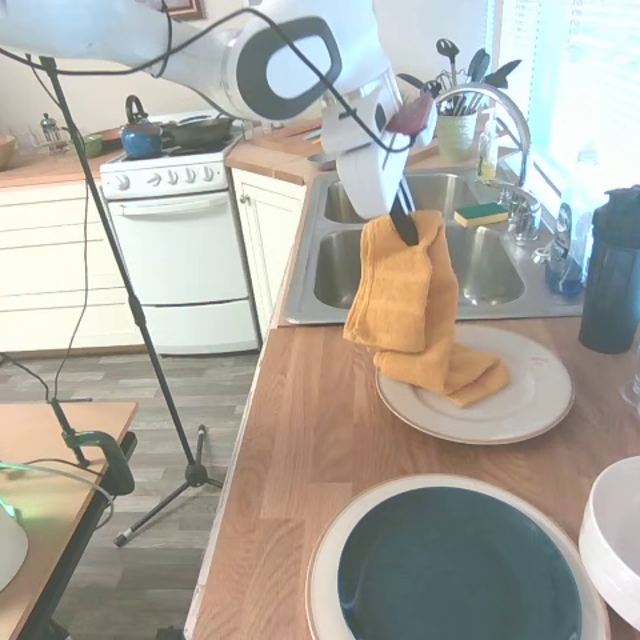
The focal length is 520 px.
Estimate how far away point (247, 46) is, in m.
0.492
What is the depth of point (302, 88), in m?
0.513
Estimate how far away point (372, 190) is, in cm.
56.2
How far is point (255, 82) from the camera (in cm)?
50.1
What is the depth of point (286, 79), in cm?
50.4
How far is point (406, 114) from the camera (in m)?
0.678
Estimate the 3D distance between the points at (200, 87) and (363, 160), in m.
0.213
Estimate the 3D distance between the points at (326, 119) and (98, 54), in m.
0.239
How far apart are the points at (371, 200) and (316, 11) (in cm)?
19.0
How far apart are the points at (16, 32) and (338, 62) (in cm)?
28.4
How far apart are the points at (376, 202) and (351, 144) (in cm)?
6.6
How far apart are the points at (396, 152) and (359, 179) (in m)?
0.095
